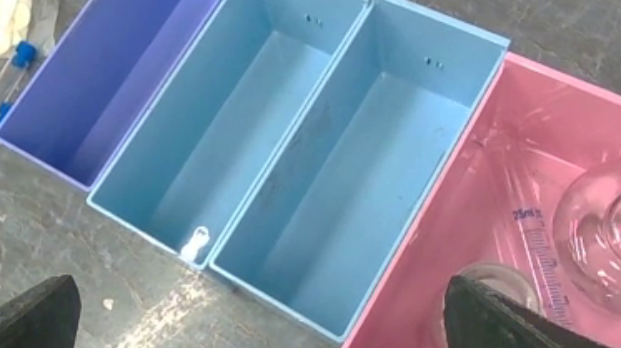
(1) Is there more horizontal room between the purple bin seen at column 129, row 37 and the right edge of the photo than between it and the left edge?
Solution: Yes.
(2) If I poke the purple bin seen at column 129, row 37 on its left side, will it slide toward the centre of the photo?
Solution: Yes.
